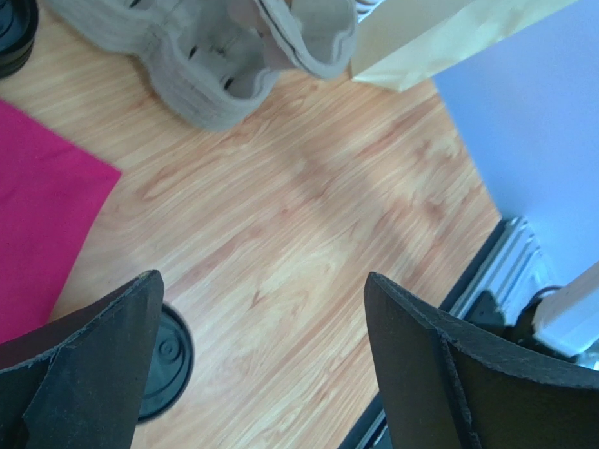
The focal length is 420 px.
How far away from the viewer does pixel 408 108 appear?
683mm

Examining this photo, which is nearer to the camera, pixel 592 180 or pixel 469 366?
pixel 469 366

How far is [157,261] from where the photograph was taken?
39.5 cm

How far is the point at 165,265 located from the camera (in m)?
0.399

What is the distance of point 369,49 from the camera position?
584mm

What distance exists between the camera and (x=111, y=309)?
0.101 m

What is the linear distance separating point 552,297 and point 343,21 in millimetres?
416

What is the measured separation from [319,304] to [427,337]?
0.420m

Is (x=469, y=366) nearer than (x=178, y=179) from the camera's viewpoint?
Yes

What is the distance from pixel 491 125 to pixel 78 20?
66.1 centimetres

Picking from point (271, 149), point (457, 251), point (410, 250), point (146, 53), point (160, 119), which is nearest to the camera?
point (146, 53)

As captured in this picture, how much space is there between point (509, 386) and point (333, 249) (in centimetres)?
47.0

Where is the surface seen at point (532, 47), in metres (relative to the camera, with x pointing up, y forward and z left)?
(0.264, 0.655, -0.347)

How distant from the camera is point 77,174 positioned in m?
0.346

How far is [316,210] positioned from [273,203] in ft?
0.214

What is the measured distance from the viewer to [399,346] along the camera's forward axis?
11.2cm

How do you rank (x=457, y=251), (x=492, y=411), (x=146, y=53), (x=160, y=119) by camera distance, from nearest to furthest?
(x=492, y=411) → (x=146, y=53) → (x=160, y=119) → (x=457, y=251)

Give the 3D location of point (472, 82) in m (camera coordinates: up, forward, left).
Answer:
(0.235, 0.719, -0.284)

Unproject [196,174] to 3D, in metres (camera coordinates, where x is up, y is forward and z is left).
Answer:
(0.052, 0.436, 0.109)

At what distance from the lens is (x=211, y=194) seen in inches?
17.45

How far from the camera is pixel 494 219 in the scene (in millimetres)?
781

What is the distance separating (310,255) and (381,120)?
0.832ft

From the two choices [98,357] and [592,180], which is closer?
[98,357]
